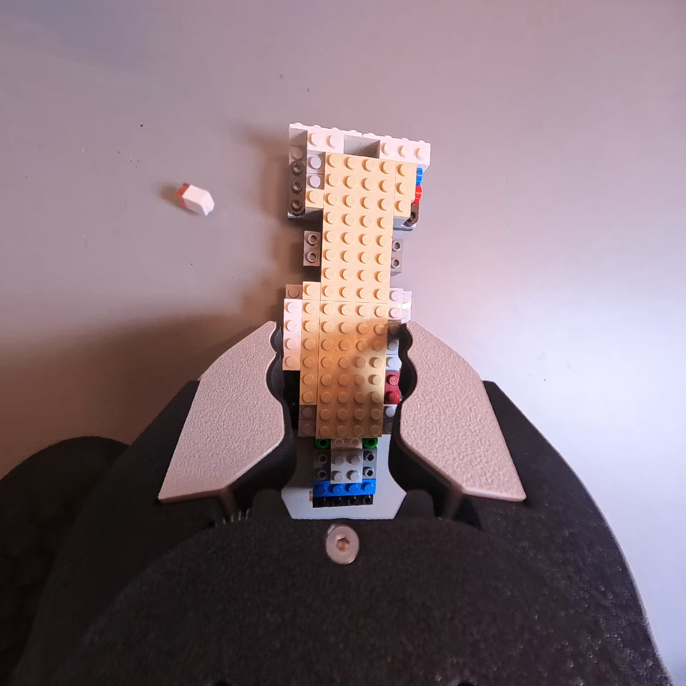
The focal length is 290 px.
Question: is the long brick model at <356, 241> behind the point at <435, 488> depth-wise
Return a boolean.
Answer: True

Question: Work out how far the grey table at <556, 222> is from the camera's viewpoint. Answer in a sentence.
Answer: The image puts the grey table at <556, 222> at a depth of 15.7 centimetres.

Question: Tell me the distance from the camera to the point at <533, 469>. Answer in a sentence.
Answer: From where the picture was taken, the point at <533, 469> is about 6.6 centimetres away.

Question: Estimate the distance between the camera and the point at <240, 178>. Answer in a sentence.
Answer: Measured from the camera, the point at <240, 178> is 14.8 centimetres away.

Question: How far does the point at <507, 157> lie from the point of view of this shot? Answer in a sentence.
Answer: From the look of it, the point at <507, 157> is 15.3 centimetres from the camera.

